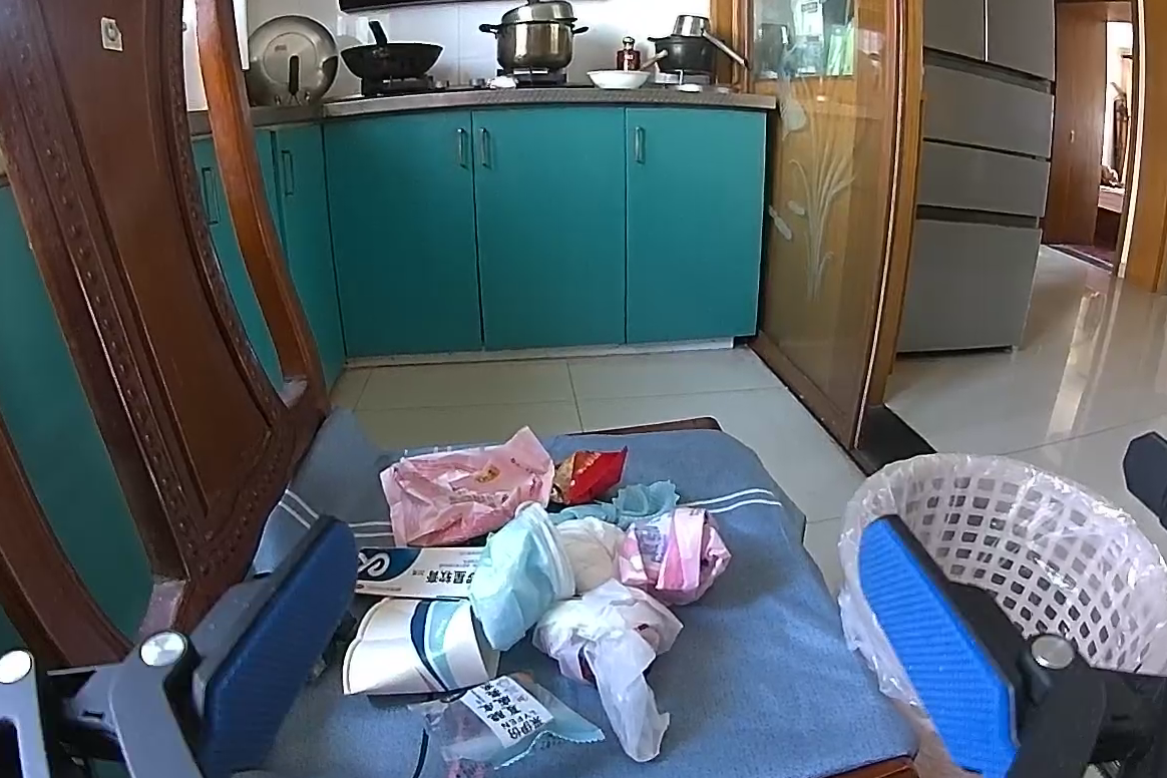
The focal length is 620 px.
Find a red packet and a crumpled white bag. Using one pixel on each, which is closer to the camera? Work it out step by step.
Red packet: pixel (590, 474), depth ~ 48.0 cm
Crumpled white bag: pixel (616, 646), depth ~ 30.6 cm
Depths: 30.6 < 48.0
Closer to the camera: crumpled white bag
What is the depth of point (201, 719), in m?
0.06
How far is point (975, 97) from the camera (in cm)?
155.4
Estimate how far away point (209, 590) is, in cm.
28.8
